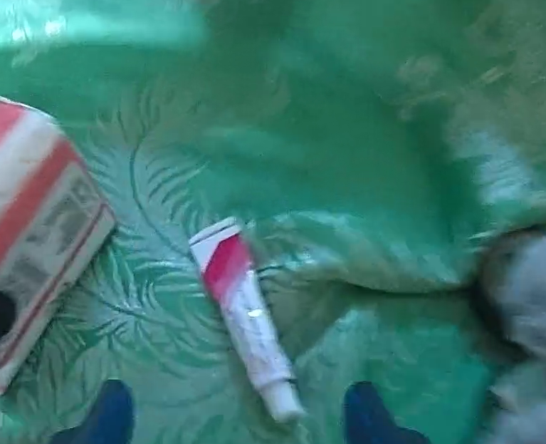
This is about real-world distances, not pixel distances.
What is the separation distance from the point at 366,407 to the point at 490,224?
0.383 feet

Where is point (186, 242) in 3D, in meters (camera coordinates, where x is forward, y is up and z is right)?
(0.196, -0.009, -0.039)

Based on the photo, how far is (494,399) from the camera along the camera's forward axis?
0.484 feet

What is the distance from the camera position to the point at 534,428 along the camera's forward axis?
0.12 metres

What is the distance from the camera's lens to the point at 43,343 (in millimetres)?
179

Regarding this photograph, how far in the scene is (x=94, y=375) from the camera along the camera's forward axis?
0.17 metres

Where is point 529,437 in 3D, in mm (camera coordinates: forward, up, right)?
(122, -72, 93)

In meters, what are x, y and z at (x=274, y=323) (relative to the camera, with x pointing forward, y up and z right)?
(0.173, -0.040, 0.001)

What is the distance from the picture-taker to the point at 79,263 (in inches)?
7.39

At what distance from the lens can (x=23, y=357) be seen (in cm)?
17.0

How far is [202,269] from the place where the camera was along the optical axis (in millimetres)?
185

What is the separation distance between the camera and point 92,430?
0.09 m

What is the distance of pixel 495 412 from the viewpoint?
0.471ft
